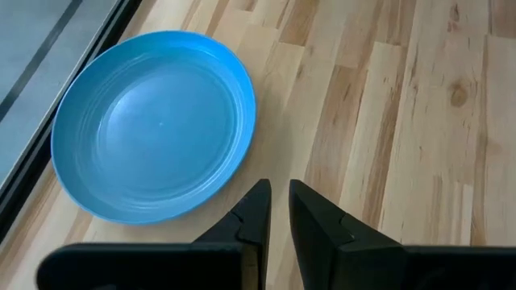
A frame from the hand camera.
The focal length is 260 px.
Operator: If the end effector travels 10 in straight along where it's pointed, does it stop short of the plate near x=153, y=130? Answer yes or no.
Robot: no
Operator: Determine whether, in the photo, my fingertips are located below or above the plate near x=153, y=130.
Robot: below
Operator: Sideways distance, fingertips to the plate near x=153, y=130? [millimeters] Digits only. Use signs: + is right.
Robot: -146
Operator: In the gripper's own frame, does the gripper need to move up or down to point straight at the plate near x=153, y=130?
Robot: down
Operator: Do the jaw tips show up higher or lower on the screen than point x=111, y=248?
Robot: higher
